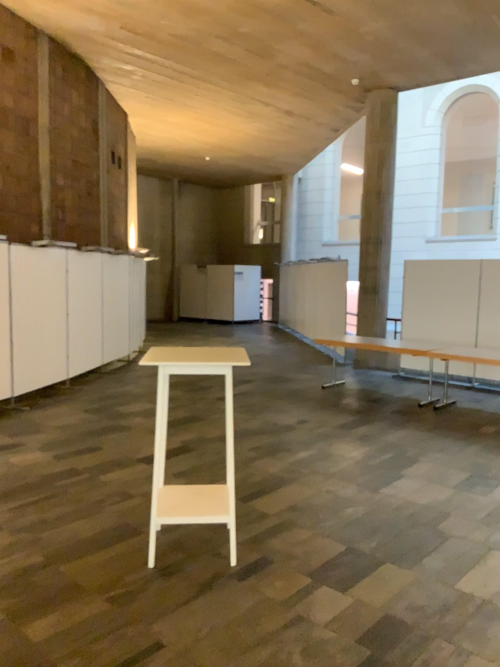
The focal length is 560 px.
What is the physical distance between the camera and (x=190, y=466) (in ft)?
14.9

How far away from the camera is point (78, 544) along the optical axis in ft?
11.0

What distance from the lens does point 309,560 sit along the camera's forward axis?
10.6 ft

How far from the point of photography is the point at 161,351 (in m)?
3.17

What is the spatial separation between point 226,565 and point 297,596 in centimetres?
46

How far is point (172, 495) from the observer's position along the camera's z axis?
3.38 metres

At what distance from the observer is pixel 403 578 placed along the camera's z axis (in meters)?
3.06

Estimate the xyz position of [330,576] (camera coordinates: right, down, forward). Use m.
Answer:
(0.45, 1.37, 3.06)

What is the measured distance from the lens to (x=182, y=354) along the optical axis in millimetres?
3191

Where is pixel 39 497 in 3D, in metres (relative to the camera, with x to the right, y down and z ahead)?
(-1.50, 1.23, 4.00)

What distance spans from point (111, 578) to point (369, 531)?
1627 millimetres

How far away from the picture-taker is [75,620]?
2.64m

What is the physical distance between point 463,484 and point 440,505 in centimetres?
50

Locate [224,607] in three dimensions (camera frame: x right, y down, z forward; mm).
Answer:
(-124, 1389, 2764)

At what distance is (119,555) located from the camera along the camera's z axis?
3234 mm
